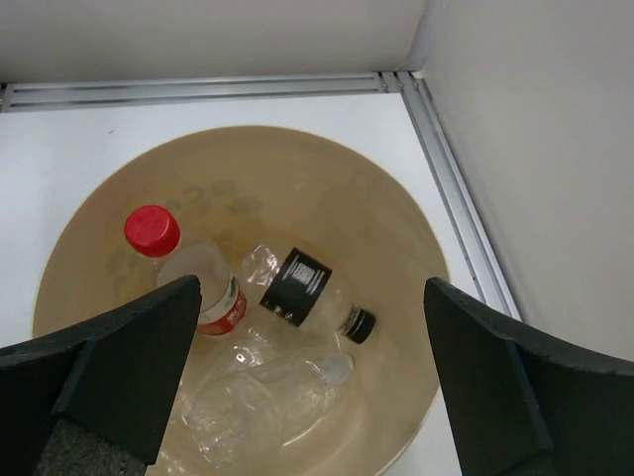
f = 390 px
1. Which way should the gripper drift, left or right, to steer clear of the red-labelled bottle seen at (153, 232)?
right
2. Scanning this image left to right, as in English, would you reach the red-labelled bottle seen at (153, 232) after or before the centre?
before
